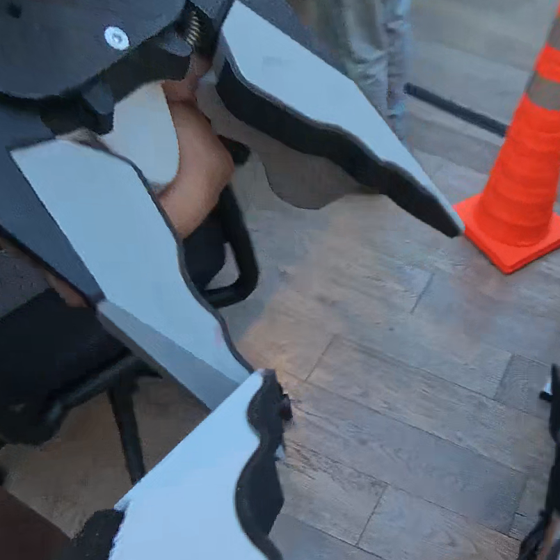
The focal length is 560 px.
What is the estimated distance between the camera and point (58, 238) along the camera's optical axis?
163mm

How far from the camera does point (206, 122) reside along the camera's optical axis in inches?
8.96

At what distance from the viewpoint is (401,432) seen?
128.9 cm

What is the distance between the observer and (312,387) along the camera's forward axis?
140.8cm

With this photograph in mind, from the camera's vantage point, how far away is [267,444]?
10.4cm

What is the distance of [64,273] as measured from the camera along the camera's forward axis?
160 mm

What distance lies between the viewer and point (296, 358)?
4.837ft

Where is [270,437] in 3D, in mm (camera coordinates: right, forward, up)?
(-2, 113, -33)

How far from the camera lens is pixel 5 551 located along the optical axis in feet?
0.908

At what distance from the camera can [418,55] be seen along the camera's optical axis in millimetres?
2387
